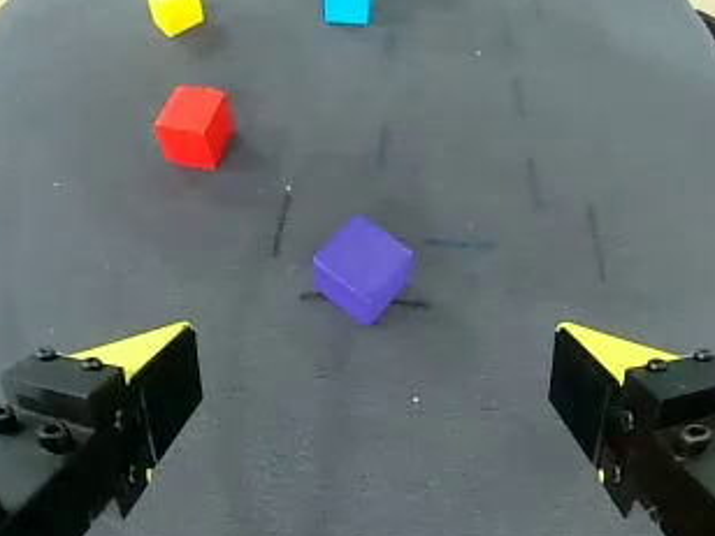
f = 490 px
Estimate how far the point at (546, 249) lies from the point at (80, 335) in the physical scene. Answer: My estimate is 230 millimetres.
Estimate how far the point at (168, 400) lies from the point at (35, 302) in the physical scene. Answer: My estimate is 173 millimetres.
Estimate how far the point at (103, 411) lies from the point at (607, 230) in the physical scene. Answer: My estimate is 238 millimetres.
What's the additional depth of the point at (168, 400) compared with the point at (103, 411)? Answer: Just about 25 millimetres.
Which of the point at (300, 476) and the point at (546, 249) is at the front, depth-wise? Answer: That's the point at (300, 476).
